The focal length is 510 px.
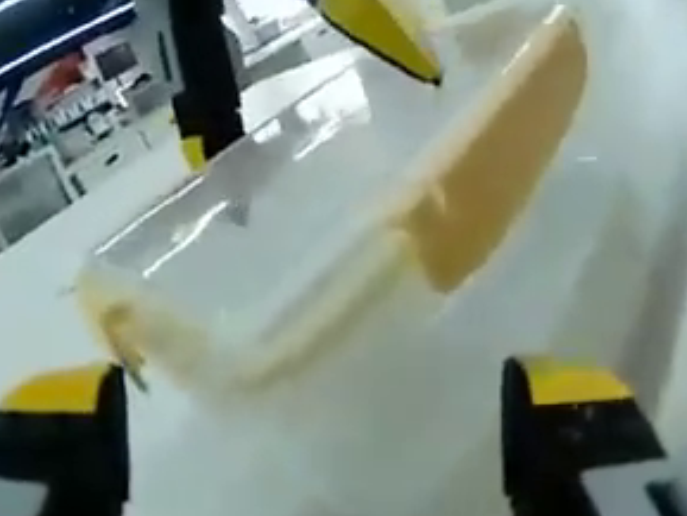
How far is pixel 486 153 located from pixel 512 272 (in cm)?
9.6

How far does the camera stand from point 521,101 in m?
0.120

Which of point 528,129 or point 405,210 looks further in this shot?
point 528,129

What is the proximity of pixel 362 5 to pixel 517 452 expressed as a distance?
136 mm

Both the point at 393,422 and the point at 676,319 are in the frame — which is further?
the point at 393,422

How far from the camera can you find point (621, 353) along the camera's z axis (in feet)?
0.440

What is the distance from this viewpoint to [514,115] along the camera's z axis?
0.118 meters

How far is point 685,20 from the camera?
0.935ft

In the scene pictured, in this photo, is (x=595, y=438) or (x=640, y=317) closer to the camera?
(x=595, y=438)

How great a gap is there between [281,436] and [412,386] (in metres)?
0.050

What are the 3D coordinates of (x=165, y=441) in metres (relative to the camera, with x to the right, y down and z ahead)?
(-0.073, 0.082, 0.198)

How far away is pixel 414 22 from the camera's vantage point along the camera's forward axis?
0.152 metres

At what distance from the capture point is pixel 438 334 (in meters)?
0.185

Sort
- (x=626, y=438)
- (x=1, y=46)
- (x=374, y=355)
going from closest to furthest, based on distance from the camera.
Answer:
(x=626, y=438) → (x=374, y=355) → (x=1, y=46)

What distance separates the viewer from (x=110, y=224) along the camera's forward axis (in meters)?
0.603

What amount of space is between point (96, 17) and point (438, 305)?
229.56 inches

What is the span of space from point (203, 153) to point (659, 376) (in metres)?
0.213

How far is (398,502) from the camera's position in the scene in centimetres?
13.2

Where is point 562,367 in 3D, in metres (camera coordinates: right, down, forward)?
(0.048, 0.027, 0.104)

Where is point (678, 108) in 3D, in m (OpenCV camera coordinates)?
(0.178, -0.066, 0.213)

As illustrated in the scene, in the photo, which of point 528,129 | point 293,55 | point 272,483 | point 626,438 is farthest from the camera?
point 293,55

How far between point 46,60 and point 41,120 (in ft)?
2.243

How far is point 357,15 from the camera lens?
15.0 cm
